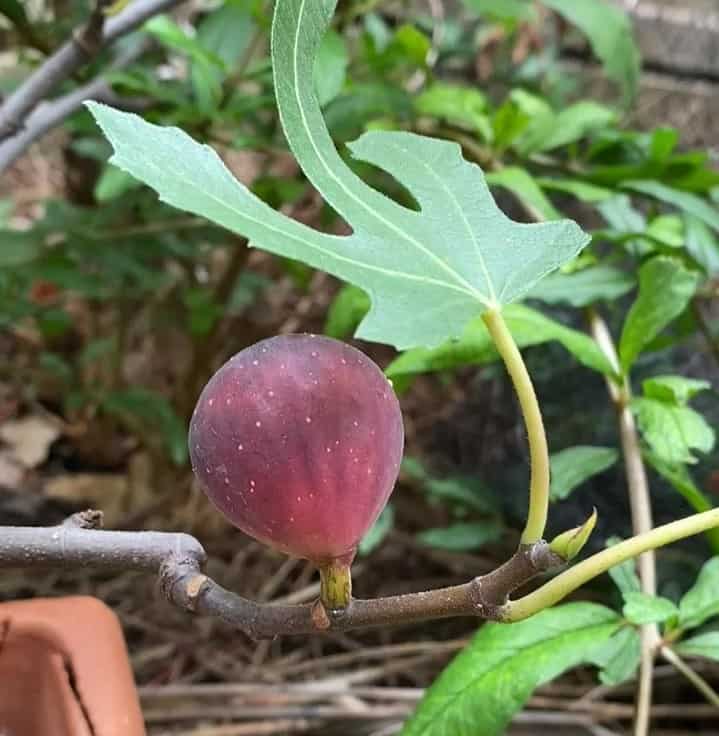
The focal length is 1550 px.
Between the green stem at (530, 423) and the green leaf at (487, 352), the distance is sixteen centimetres.
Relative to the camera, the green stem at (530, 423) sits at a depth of twenty-nine centimetres.
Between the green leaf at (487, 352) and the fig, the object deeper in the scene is the green leaf.
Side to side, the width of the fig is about four centimetres.
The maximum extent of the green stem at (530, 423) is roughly four centimetres.
